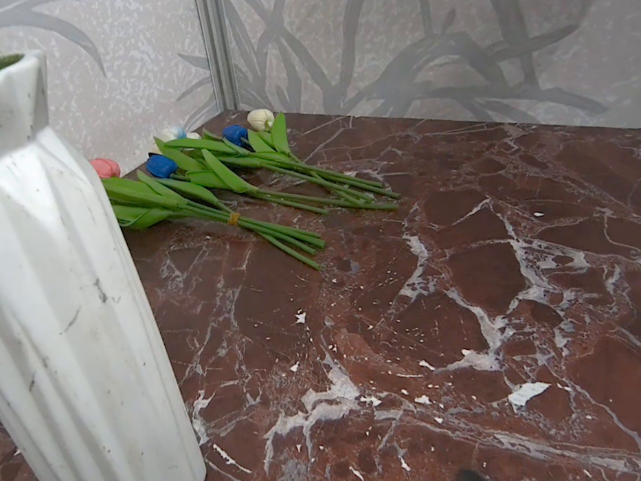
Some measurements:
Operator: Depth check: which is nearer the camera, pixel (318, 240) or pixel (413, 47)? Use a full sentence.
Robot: When pixel (318, 240) and pixel (413, 47) are compared by distance to the camera, the closer is pixel (318, 240).
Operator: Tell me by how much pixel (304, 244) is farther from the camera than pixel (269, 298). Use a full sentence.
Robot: Relative to the camera, pixel (304, 244) is deeper than pixel (269, 298) by 0.064 m.
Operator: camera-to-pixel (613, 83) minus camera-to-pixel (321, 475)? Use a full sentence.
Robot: Relative to pixel (321, 475), pixel (613, 83) is further back by 0.359 m.
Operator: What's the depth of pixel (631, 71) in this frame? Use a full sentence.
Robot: Pixel (631, 71) appears at a camera distance of 0.628 m.
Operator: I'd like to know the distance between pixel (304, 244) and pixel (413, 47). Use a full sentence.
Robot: The real-world distance between pixel (304, 244) and pixel (413, 47) is approximately 0.385 m.
